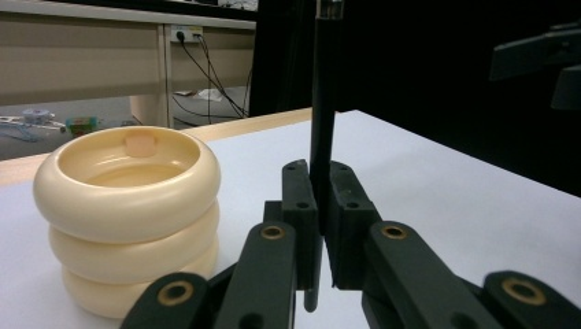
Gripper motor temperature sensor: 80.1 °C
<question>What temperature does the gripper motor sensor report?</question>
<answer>The gripper motor sensor reports a temperature of 80.1 °C.</answer>
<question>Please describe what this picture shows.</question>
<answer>A dark robotic gripper holds a thin, dark, upright rod above a white surface, beside a cream-coloured container with a ringed, ribbed shape.</answer>
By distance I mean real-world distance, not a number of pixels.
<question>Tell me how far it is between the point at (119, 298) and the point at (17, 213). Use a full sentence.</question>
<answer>In the real scene, the point at (119, 298) and the point at (17, 213) are separated by 165 mm, point to point.</answer>
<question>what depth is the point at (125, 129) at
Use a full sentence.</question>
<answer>From where the picture was taken, the point at (125, 129) is about 210 mm away.</answer>
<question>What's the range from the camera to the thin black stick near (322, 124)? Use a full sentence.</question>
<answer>The camera sees the thin black stick near (322, 124) at a depth of 87 mm.</answer>
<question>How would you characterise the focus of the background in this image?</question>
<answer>Slightly soft and grainy</answer>
